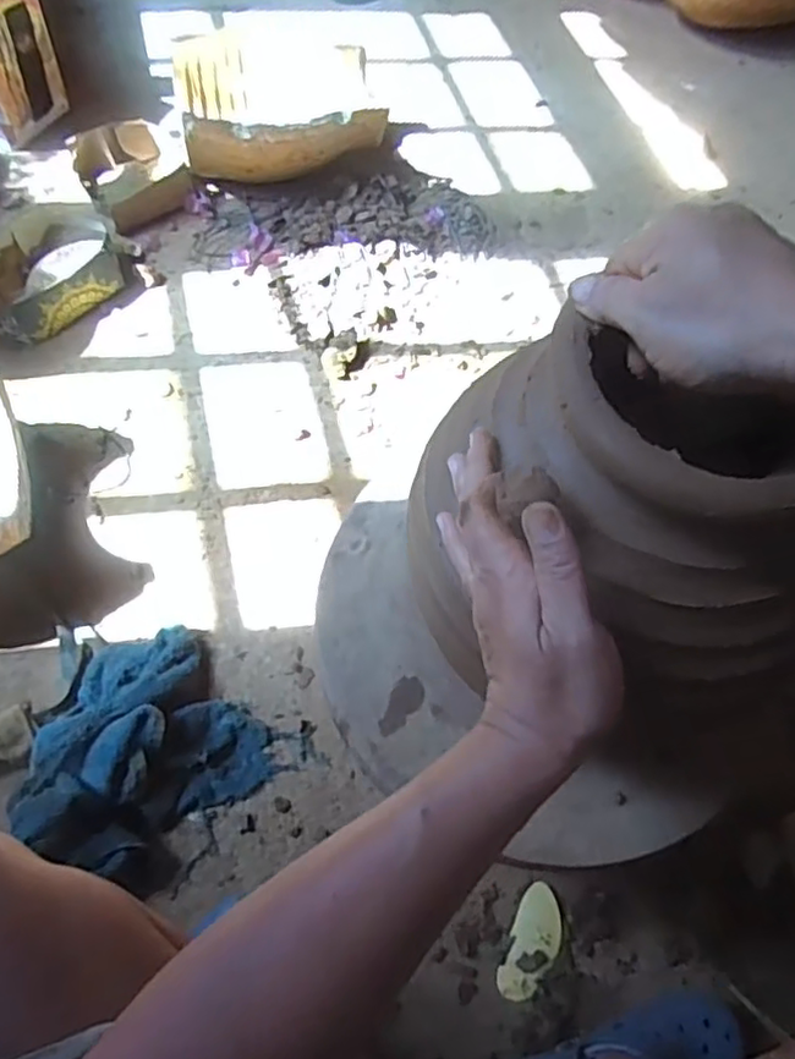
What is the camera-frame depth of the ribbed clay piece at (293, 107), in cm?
131.5
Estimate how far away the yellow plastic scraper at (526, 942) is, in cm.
77.9
